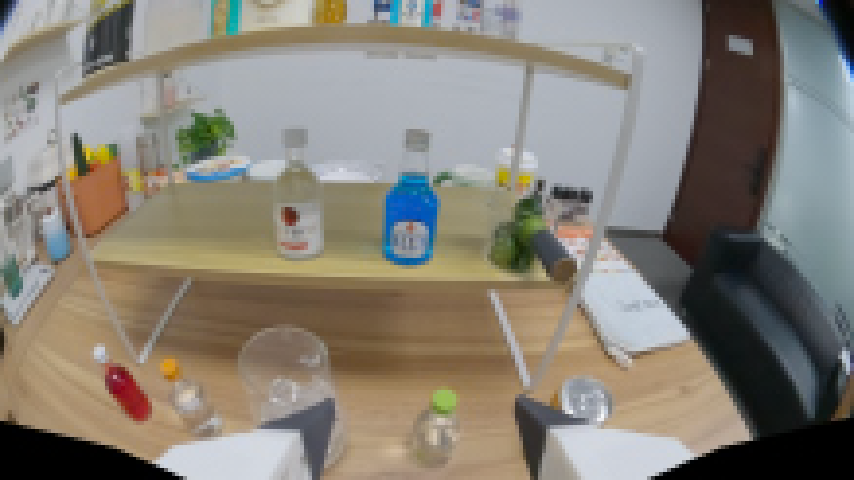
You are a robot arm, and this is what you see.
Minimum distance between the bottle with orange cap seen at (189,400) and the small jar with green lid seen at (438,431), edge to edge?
approximately 18.4 cm
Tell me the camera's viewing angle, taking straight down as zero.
approximately 60 degrees
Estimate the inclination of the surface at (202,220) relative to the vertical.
approximately 89 degrees
